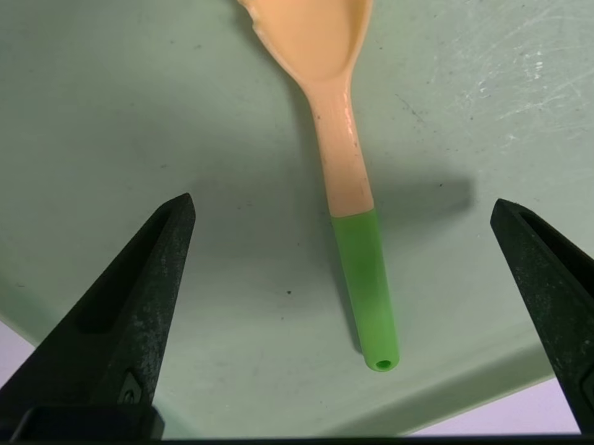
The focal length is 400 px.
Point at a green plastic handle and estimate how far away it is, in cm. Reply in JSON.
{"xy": [357, 233], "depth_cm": 12.8}
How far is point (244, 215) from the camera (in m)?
0.139
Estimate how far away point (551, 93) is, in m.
0.121
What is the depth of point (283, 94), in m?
0.121
